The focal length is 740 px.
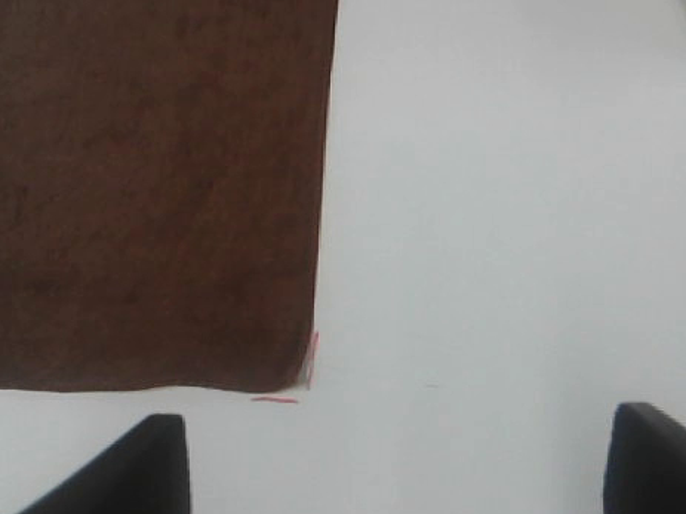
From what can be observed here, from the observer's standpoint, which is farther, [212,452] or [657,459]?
[212,452]

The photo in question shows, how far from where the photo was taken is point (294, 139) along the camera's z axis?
409mm

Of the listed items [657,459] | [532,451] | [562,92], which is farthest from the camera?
[562,92]

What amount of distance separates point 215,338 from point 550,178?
185 mm

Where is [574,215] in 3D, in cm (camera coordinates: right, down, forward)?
(11.2, -2.0, 35.3)

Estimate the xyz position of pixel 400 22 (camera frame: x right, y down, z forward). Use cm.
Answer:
(3.3, -13.2, 42.1)

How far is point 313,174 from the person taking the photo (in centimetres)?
39.8

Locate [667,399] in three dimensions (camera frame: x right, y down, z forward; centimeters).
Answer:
(13.9, 6.1, 31.0)

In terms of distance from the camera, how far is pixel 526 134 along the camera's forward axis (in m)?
0.376

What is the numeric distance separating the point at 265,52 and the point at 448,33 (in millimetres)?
106

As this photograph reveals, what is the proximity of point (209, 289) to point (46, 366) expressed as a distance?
93mm

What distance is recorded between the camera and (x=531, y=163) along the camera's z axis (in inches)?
14.52

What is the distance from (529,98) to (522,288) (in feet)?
0.345

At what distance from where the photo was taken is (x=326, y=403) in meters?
0.349

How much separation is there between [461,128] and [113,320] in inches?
8.15

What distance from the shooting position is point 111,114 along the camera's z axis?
445mm

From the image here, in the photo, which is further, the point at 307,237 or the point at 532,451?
the point at 307,237

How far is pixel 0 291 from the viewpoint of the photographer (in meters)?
0.418

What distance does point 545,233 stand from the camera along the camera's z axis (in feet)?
1.158

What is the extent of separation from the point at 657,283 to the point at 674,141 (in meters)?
0.075

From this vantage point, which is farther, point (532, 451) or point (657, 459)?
point (532, 451)

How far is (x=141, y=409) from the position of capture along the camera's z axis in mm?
373

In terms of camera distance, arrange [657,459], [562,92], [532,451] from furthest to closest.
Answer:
[562,92] → [532,451] → [657,459]
